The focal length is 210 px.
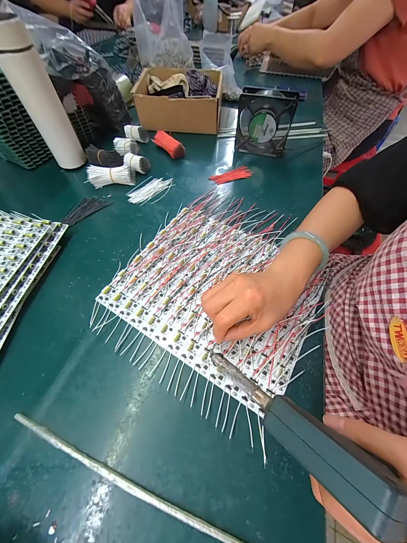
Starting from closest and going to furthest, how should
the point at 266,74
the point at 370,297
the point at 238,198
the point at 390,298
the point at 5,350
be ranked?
1. the point at 390,298
2. the point at 370,297
3. the point at 5,350
4. the point at 238,198
5. the point at 266,74

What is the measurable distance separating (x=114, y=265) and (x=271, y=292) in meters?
0.258

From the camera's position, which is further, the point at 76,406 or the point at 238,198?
the point at 238,198

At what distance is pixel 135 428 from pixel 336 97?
1206 mm

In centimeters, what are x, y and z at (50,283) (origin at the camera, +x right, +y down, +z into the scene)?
(-24.3, 1.8, 33.1)

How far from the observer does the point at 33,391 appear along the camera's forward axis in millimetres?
253

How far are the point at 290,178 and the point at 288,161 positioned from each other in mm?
61

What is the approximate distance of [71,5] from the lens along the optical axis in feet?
3.081

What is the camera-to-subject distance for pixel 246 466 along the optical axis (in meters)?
0.218

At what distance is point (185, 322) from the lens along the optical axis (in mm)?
299

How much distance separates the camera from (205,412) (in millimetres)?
242

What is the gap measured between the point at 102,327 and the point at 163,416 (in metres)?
0.142

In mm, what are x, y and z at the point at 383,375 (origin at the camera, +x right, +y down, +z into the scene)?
(203, 117, 234)

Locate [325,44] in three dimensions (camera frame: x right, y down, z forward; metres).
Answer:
(0.368, -0.683, 0.624)

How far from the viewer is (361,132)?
822 mm

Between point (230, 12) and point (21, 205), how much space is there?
4.840ft

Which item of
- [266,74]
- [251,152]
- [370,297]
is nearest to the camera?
[370,297]

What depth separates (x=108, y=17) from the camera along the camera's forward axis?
1014 millimetres

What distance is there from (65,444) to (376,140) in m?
1.353

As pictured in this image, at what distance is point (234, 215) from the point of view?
401mm

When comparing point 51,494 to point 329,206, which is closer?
point 51,494

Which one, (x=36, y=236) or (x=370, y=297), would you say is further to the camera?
(x=36, y=236)

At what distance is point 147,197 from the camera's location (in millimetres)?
437
